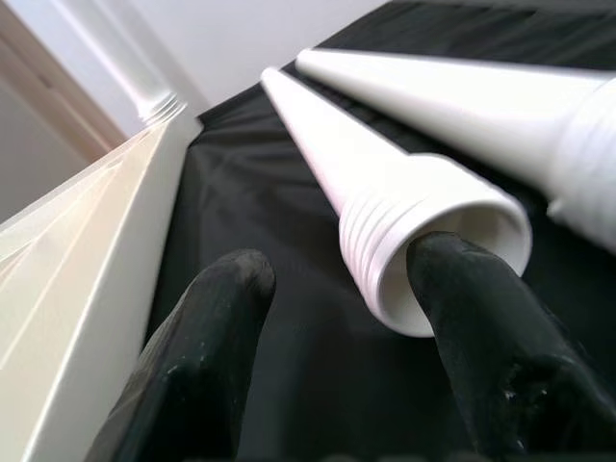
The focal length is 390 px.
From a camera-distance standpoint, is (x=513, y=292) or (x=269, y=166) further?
(x=269, y=166)

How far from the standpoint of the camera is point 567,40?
25.6 cm

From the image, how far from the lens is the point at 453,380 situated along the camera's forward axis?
7.6cm

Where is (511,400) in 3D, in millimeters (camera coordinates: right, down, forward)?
(32, 27, 61)

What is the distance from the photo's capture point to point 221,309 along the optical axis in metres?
0.068

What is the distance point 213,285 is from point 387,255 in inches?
1.73

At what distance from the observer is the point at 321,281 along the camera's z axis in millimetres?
171

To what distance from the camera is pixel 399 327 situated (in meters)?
0.106

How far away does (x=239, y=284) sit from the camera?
76 mm

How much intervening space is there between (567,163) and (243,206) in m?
0.208

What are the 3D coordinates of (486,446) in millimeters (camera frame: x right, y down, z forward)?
(31, 38, 67)

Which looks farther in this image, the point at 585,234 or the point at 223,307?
the point at 585,234

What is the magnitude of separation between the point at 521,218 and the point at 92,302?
0.170 m

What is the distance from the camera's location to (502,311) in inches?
2.49

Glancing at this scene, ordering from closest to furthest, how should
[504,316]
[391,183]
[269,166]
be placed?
[504,316]
[391,183]
[269,166]

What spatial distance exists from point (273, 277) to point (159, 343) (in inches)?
1.55

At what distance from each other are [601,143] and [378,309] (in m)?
0.077

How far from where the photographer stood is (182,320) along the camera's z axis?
6.5 centimetres

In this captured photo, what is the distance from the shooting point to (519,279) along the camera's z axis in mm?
71

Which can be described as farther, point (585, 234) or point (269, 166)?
point (269, 166)

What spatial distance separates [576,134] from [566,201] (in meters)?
0.020

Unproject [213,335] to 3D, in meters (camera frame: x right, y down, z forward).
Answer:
(-0.015, 0.018, 0.063)

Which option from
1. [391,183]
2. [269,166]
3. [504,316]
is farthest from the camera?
[269,166]
